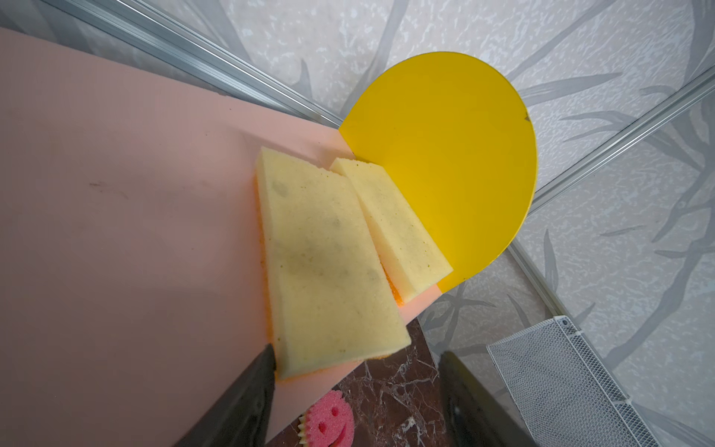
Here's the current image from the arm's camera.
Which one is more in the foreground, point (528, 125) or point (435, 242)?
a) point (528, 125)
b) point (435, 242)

a

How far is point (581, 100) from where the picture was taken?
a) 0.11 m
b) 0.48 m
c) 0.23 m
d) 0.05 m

b

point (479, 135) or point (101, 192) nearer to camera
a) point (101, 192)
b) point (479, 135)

a

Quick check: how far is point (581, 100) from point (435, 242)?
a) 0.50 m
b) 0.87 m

a

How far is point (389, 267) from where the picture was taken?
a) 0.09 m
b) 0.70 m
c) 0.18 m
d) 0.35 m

c

